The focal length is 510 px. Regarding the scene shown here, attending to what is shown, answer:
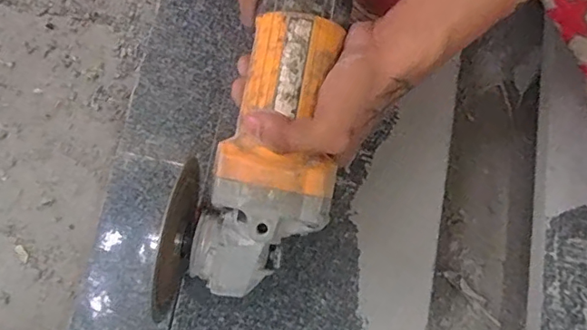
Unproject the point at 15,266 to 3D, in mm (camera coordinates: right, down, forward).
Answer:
(-221, 81, 397)

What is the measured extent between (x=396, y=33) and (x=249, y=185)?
119mm

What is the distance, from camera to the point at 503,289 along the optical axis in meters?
0.424

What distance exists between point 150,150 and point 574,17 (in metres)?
0.323

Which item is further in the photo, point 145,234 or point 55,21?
point 55,21

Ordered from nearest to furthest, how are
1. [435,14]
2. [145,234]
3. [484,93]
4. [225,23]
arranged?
1. [435,14]
2. [145,234]
3. [225,23]
4. [484,93]

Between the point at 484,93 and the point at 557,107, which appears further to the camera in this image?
the point at 484,93

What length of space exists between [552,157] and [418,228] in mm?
119

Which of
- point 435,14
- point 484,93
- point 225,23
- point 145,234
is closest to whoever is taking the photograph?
point 435,14

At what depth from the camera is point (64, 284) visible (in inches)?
15.70

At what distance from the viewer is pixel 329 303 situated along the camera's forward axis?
369 mm

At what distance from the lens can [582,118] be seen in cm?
40.9

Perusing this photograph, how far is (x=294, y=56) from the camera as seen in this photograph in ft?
0.987

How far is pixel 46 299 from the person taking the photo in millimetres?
395

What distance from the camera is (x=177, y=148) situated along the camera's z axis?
0.378 m

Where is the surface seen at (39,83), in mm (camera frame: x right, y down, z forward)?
(-218, -70, 425)

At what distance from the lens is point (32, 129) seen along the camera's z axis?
419 mm

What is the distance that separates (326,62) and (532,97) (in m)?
0.241

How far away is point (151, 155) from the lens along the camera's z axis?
14.75 inches

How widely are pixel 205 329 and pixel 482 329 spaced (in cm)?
21.7

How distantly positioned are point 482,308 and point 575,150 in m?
0.140

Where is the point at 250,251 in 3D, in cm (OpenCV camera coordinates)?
(-2.5, 5.0, 29.6)
